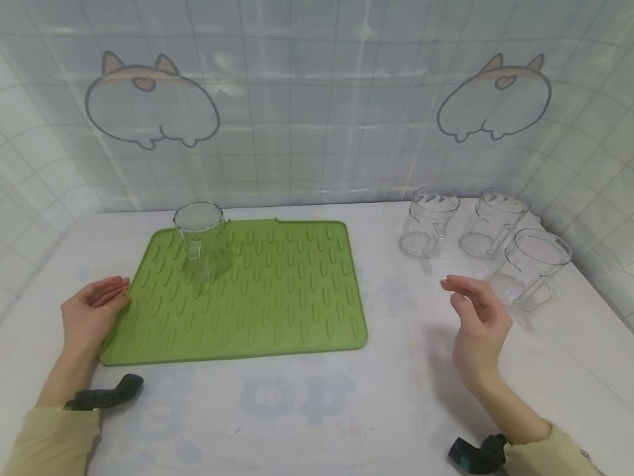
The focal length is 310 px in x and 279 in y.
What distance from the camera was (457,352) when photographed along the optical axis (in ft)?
1.148

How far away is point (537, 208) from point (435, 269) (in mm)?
332

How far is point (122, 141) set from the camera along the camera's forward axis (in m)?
0.566

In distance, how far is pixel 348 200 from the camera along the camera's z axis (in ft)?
2.373

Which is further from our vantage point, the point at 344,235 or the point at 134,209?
the point at 134,209

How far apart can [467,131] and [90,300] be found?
0.756m

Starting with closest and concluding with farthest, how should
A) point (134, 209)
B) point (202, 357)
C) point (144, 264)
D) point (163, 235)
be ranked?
point (202, 357), point (144, 264), point (163, 235), point (134, 209)

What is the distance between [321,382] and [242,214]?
42.2cm

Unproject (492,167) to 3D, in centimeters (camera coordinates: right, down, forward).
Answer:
(39.1, -17.4, 67.4)

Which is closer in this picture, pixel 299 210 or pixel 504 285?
pixel 504 285

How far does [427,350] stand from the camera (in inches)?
17.67

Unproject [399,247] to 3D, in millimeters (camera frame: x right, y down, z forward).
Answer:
(163, 20, 604)

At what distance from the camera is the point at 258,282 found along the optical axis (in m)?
0.547

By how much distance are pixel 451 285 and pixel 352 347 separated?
6.95 inches

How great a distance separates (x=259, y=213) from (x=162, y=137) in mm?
245

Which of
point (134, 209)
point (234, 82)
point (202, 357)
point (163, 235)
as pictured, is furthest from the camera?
point (134, 209)

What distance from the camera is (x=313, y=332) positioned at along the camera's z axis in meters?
0.476

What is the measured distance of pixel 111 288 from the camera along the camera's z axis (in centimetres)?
51.4

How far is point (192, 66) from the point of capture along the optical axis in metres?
0.479

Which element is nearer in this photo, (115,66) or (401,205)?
(115,66)

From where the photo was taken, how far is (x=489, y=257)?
1.895 ft

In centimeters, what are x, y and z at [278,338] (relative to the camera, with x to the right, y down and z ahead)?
(-5.8, 16.9, 46.8)

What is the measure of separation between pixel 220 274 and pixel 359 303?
0.256 m
